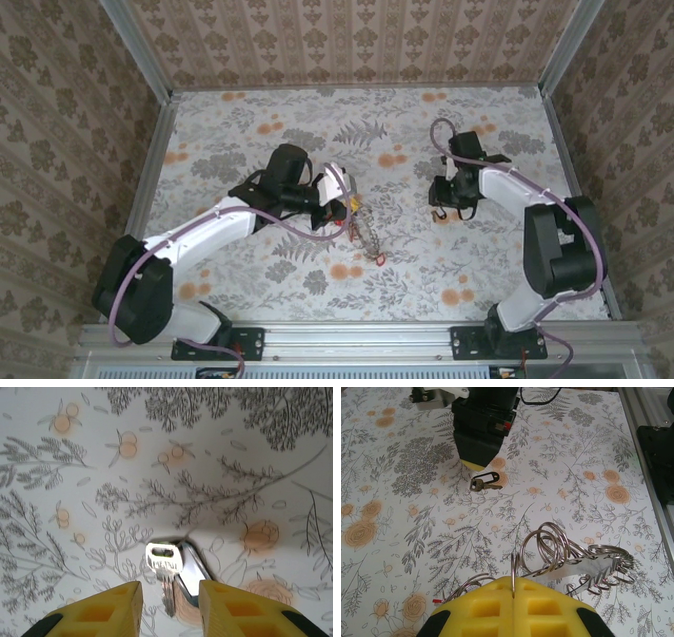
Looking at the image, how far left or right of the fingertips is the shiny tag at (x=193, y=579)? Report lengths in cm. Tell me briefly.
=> Roughly 1.5 centimetres to the right.
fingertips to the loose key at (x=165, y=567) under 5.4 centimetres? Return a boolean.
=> true
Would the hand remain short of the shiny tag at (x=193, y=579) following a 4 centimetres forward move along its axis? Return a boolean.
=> false
